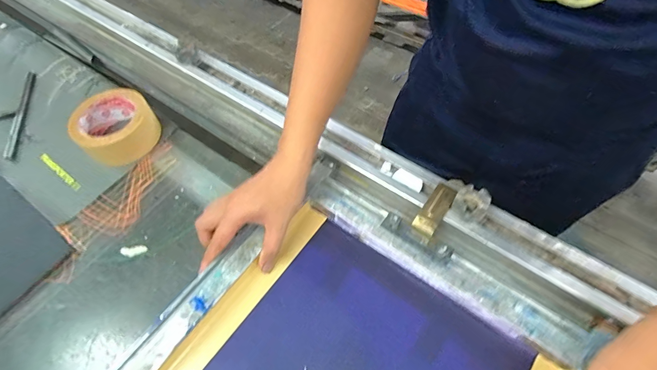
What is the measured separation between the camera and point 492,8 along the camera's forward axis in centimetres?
30.0

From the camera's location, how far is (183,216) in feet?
1.50

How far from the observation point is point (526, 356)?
357mm

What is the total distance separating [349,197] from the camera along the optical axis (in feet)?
1.42

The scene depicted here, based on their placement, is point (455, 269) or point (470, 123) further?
point (470, 123)

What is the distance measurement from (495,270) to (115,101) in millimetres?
577

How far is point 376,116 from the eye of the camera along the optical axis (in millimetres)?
1714

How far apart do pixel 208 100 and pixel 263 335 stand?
0.38 metres

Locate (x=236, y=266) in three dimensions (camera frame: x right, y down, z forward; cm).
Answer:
(-10.4, 9.1, 38.8)

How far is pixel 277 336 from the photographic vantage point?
37.4cm

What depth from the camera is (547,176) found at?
500 millimetres

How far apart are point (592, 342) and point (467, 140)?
0.30 metres

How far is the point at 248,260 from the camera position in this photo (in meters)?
0.39

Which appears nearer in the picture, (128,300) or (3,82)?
(128,300)

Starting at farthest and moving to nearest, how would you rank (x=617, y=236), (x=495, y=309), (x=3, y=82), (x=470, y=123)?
1. (x=617, y=236)
2. (x=3, y=82)
3. (x=470, y=123)
4. (x=495, y=309)

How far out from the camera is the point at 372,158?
0.49 metres

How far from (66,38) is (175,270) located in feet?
1.95

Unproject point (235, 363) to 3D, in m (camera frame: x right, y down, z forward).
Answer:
(-0.096, 0.186, 0.360)

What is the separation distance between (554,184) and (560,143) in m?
0.07

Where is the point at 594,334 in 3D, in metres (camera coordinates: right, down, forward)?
(0.262, 0.148, 0.341)

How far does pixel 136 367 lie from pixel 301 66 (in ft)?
1.15

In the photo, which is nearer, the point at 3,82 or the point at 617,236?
the point at 3,82

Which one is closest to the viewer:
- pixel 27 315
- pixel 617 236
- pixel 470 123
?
pixel 27 315
